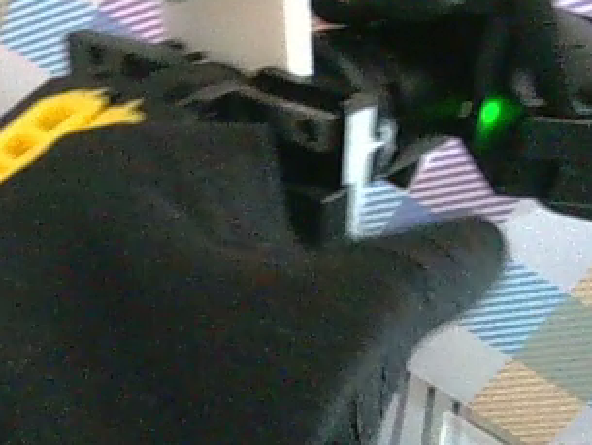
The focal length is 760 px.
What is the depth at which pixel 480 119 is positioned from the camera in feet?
0.896

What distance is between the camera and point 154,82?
7.57 inches

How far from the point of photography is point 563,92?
25.6 cm

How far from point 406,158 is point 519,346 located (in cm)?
55.8

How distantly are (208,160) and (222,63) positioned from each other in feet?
0.201

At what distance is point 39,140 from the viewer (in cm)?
18.3

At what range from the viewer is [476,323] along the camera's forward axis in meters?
0.772

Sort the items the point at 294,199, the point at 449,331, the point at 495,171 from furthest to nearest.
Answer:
1. the point at 449,331
2. the point at 495,171
3. the point at 294,199

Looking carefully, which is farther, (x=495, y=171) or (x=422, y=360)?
(x=422, y=360)

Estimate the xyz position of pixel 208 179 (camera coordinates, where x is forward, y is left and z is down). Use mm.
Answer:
(156, 18, -9)

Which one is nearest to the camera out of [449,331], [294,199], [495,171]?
[294,199]

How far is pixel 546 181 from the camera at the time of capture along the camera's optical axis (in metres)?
0.269

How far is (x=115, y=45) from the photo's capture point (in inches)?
8.55

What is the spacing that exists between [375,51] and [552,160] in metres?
0.070

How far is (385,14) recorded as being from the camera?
247 millimetres

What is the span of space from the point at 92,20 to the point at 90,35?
549mm

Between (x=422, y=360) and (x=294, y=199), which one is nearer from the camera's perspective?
(x=294, y=199)

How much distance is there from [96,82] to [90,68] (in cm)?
2.3

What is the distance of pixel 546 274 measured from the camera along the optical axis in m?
0.738

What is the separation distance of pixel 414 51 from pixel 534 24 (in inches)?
1.51

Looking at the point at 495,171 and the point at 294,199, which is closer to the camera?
the point at 294,199

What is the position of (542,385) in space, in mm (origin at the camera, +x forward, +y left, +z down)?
(782, -242, 162)

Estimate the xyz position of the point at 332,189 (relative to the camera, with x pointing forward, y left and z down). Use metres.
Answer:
(0.196, -0.009, -0.008)
